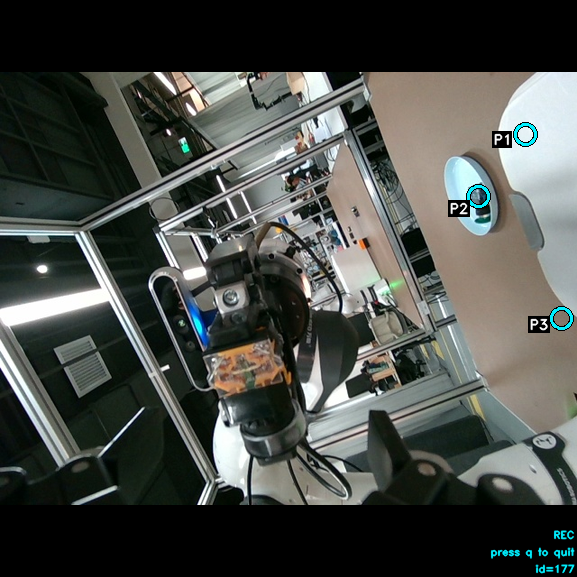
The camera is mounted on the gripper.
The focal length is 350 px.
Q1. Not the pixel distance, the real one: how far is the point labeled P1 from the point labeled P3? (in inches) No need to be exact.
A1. about 20 inches

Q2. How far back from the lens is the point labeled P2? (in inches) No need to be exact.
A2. about 28 inches

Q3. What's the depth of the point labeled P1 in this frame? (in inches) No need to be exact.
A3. about 12 inches

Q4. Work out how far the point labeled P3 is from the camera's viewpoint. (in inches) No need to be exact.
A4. about 26 inches

